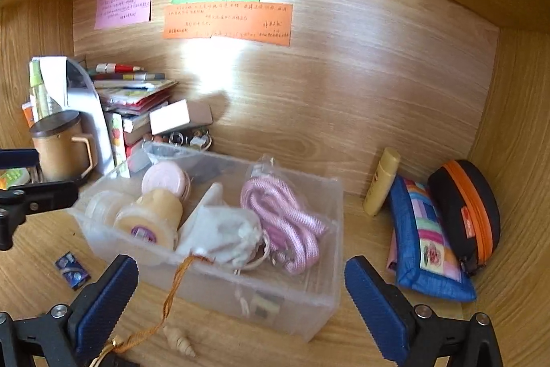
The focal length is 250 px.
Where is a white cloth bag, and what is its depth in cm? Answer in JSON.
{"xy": [224, 232], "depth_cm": 22.3}
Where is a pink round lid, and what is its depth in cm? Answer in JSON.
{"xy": [166, 176], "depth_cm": 29.2}
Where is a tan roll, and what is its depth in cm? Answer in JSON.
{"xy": [150, 220], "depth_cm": 21.6}
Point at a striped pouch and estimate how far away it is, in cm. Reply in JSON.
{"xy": [427, 240], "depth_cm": 21.0}
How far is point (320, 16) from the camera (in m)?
0.259
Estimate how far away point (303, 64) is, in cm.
30.7
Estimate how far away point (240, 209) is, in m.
0.247
